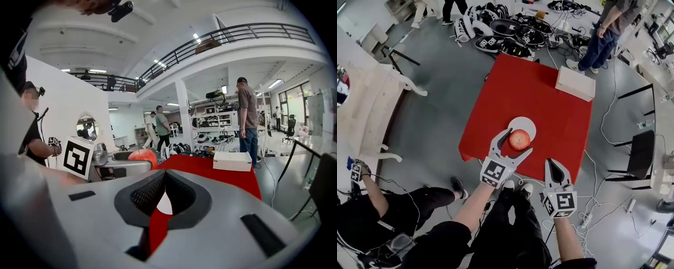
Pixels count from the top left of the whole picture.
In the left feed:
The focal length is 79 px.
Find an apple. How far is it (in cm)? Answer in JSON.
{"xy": [143, 156], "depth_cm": 18.8}
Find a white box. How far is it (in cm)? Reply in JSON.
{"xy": [231, 161], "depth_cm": 39.5}
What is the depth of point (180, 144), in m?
2.29
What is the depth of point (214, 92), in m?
1.69
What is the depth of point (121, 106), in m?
4.23
